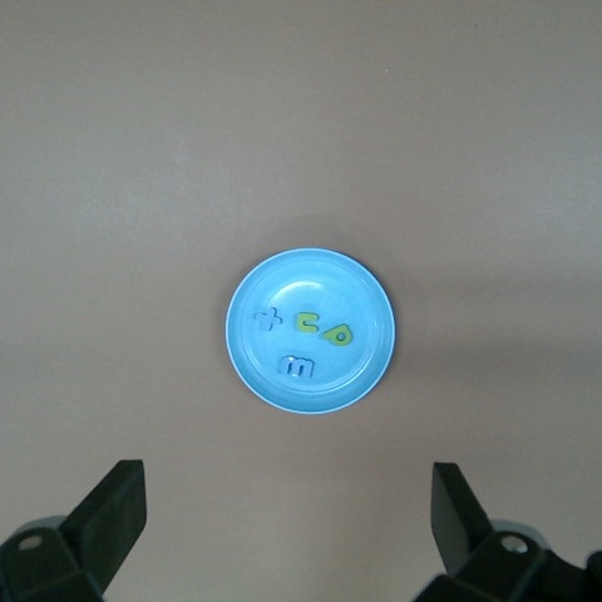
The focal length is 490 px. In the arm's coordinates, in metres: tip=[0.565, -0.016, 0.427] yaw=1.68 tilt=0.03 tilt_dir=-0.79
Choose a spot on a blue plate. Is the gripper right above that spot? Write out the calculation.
Blue plate: pixel (310, 326)
Where the gripper would land: (319, 319)
Error right in the image ≈ -0.012 m
Error up in the image ≈ -0.009 m
Image right, in the arm's axes = (cos(yaw), sin(yaw)) = (cos(1.68), sin(1.68)) = (-0.109, 0.994)
Image up, in the arm's axes = (-sin(yaw), cos(yaw)) = (-0.994, -0.109)
Move = error right * image right + error up * image up = -0.012 * (-0.109, 0.994) + (-0.009) * (-0.994, -0.109) = (0.010, -0.011) m
Target = tip + move = (0.565, -0.016) + (0.010, -0.011) = (0.575, -0.027) m
Length of the move = sqrt(0.010^2 + (-0.011)^2) = 0.015 m
Lined up (within 0.02 m)? 0.015 < 0.02, so yes
